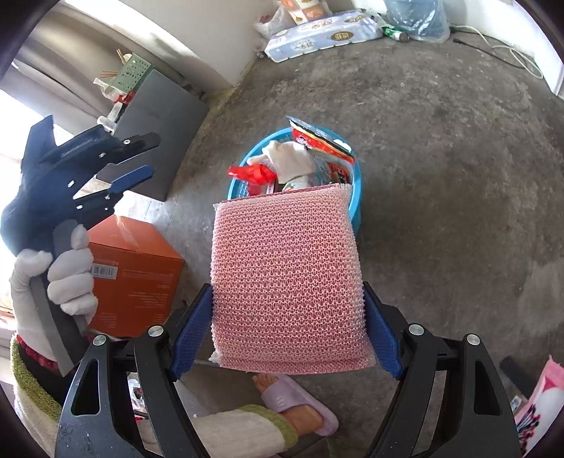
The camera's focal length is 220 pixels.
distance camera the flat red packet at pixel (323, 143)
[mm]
311 millimetres
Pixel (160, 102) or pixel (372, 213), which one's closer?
Pixel (372, 213)
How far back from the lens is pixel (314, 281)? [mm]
99 millimetres
